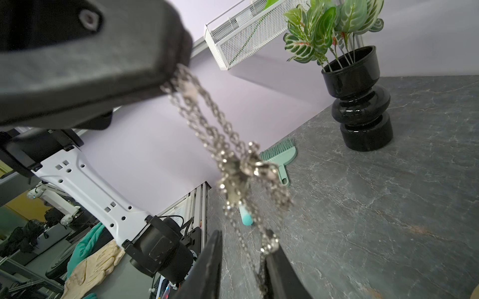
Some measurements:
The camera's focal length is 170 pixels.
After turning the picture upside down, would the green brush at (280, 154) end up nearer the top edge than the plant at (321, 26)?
yes
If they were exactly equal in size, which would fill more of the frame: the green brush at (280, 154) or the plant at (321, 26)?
the plant
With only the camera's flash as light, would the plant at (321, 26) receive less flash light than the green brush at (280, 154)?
no
